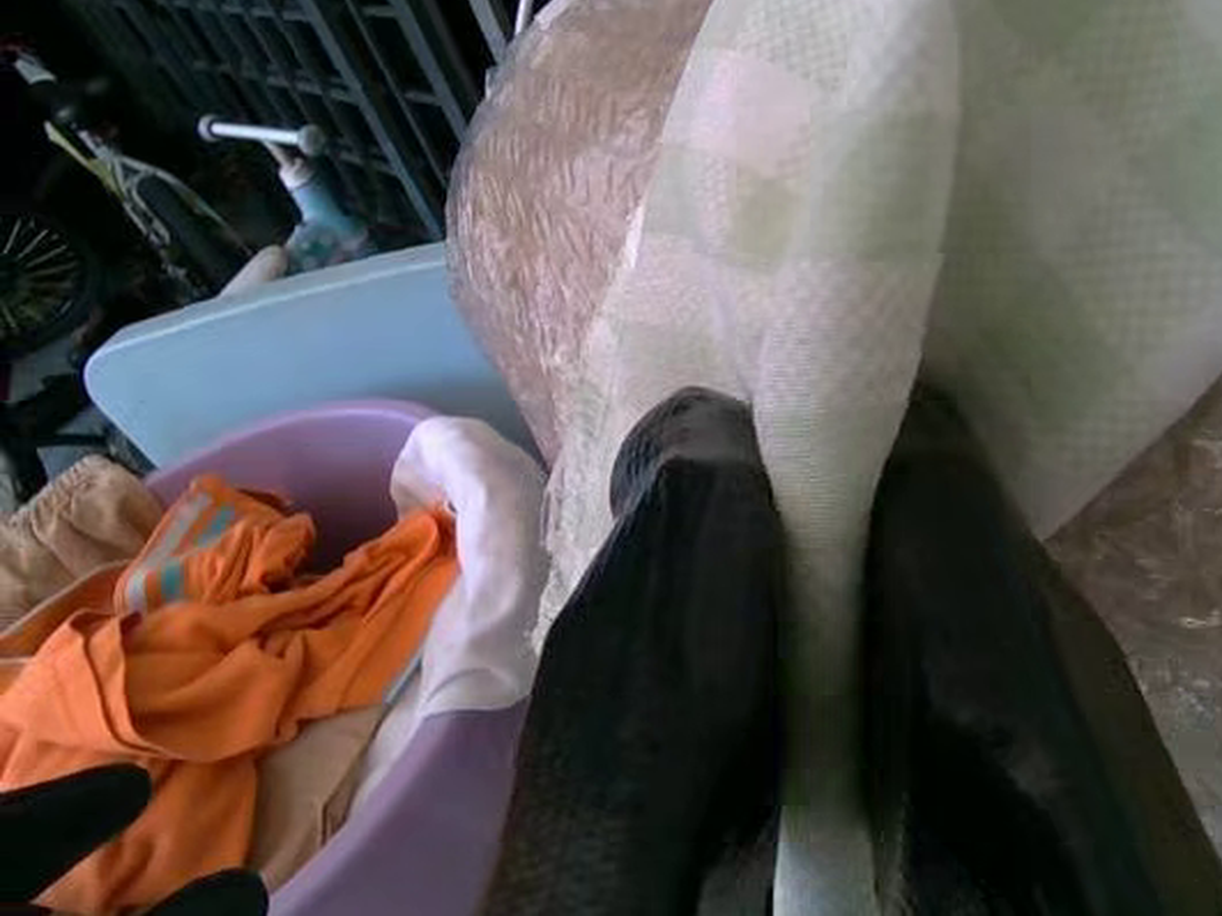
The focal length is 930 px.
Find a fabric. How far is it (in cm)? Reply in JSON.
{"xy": [95, 514], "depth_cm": 52.8}
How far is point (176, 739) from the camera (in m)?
0.39
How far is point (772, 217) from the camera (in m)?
0.08
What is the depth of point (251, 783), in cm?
41.3
